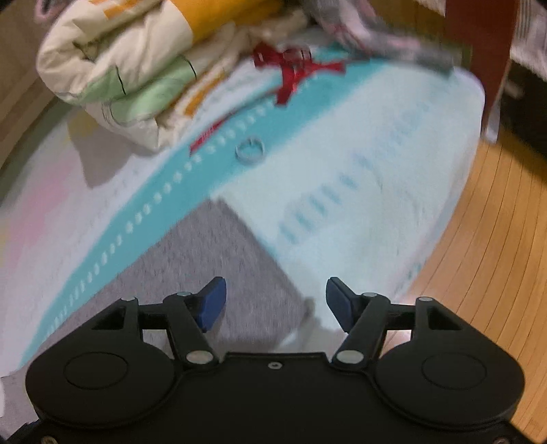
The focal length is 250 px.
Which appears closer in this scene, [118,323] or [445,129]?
[118,323]

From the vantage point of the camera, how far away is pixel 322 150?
0.823 feet

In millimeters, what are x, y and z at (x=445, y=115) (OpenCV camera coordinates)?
(205, -131, 240)

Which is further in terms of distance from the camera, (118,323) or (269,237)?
(269,237)

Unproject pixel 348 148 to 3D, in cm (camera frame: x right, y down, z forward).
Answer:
(7.4, -7.7, 24.6)

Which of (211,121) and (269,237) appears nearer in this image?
(269,237)

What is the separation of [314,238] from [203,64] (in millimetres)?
277

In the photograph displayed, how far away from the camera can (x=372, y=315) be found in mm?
79

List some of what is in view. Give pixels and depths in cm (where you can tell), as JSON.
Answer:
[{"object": "small pale ring", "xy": [250, 148]}, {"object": "grey pants", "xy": [218, 259], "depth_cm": 20.8}]

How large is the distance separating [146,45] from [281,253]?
27.7 cm

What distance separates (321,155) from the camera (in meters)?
0.249

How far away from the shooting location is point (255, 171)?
0.844 ft

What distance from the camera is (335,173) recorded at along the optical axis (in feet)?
0.776

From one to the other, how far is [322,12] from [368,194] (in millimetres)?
292

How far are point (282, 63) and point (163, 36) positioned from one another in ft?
0.561

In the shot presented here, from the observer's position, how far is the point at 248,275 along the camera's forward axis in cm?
19.9

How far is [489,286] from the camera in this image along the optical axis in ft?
1.344

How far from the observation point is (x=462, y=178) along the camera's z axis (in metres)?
0.225
